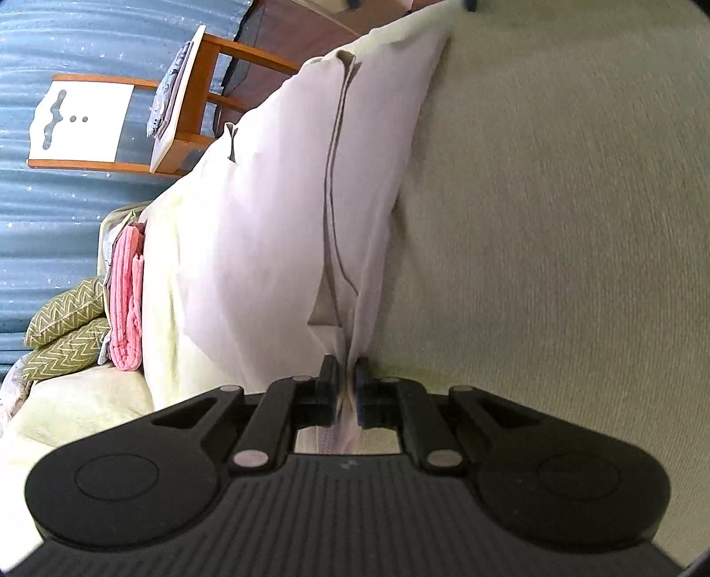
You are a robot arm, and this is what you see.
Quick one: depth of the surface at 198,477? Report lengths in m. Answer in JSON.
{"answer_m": 0.052}
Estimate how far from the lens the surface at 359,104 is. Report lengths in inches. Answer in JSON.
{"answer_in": 6.3}
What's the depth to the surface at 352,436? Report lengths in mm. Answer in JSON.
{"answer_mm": 153}
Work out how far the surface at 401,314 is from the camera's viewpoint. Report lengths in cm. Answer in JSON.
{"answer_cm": 14.6}
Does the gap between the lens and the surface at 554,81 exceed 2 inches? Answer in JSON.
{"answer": true}
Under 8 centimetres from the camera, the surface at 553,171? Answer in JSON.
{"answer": false}
